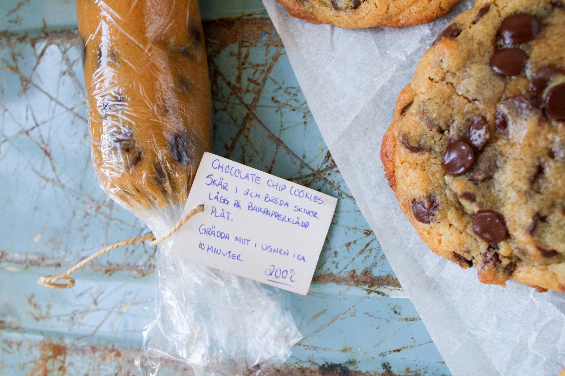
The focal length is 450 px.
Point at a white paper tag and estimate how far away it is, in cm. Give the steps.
Pixel: (255, 225)
Opposite edges: (187, 201), (320, 247)
Apparent size = sqrt((320 - 187)^2 + (247 - 201)^2) = 141 px
Physical size: about 6.9 cm
Distance from the camera = focal length * physical size / apparent size = 450 * 6.9 / 141 = 22.0 cm
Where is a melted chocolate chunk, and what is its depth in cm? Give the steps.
Pixel: (519, 28)
Opposite edges: (500, 34), (539, 23)
Apparent size = sqrt((539 - 500)^2 + (34 - 23)^2) = 41 px
Physical size: about 1.5 cm
Distance from the camera = focal length * physical size / apparent size = 450 * 1.5 / 41 = 16.5 cm
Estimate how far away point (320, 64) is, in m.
0.219
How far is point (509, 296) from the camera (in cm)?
20.0
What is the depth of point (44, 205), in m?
0.249
